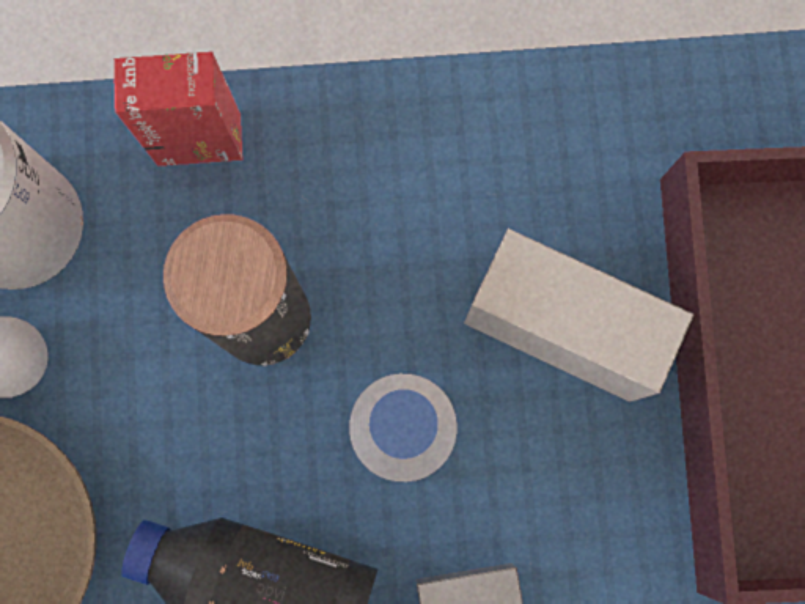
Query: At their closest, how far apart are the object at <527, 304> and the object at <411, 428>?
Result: 4.5 centimeters
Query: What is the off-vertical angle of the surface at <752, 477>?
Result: 90 degrees
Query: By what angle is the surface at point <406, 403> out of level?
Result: 0 degrees
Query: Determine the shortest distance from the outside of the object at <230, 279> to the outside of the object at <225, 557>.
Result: 8.1 centimeters
